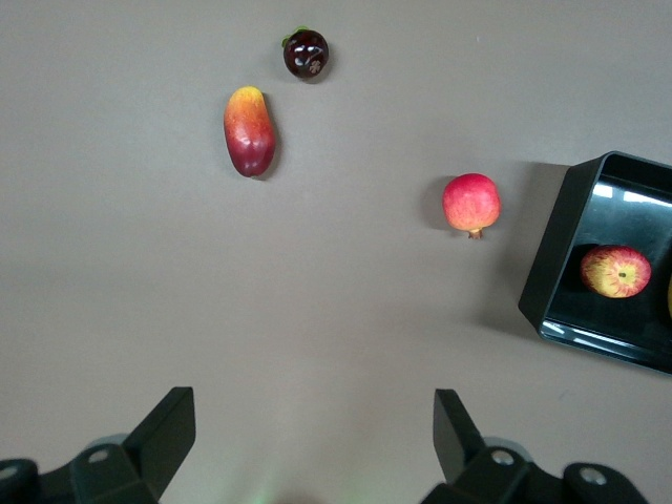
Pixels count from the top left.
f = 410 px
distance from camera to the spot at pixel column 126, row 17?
In camera coordinates, the spot at pixel column 126, row 17 has a depth of 58.2 cm.
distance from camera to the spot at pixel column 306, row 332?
In camera coordinates, the spot at pixel column 306, row 332 has a depth of 63.6 cm.
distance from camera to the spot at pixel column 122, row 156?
In camera coordinates, the spot at pixel column 122, row 156 has a depth of 61.3 cm.
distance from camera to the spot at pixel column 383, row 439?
In camera coordinates, the spot at pixel column 383, row 439 has a depth of 65.5 cm.
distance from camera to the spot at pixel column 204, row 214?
In camera coordinates, the spot at pixel column 204, row 214 has a depth of 61.9 cm.
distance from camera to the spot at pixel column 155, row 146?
In camera coordinates, the spot at pixel column 155, row 146 has a depth of 60.8 cm.
